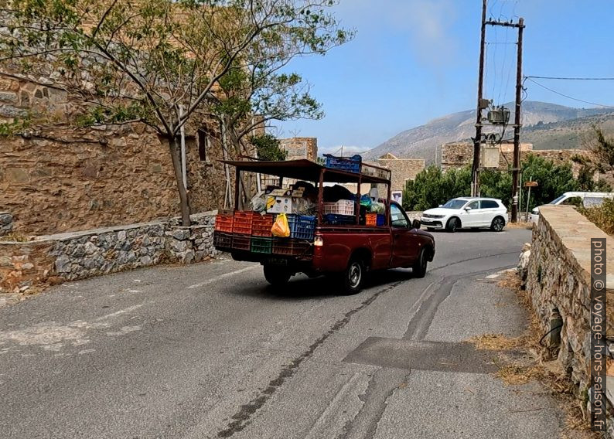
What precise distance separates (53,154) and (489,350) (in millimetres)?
9238

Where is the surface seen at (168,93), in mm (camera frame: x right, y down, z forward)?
(-3709, -3378, 14672)

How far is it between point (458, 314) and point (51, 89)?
9049 millimetres

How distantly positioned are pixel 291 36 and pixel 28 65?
6.94 metres

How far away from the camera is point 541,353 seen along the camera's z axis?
5.60 metres

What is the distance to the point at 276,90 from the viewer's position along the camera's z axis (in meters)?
16.9

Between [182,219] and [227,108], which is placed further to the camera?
[227,108]

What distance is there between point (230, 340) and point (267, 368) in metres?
1.07

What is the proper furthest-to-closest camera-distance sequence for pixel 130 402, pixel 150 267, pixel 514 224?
pixel 514 224, pixel 150 267, pixel 130 402

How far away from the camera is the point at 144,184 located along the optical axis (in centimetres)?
1368

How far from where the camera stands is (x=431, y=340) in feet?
21.4

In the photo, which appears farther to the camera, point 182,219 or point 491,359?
point 182,219

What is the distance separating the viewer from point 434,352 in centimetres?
604

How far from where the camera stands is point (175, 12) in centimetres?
1360

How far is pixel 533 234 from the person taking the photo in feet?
32.8

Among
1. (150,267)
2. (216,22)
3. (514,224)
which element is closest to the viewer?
(150,267)

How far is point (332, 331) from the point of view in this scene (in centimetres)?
686

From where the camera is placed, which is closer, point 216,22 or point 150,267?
point 150,267

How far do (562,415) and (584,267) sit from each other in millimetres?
1172

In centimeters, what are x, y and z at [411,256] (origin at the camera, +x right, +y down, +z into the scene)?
(216, 77, 1134)

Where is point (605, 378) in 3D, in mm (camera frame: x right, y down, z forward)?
(2000, 1066, 3684)

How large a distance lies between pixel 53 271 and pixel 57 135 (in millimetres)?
3426

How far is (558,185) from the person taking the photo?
110 ft
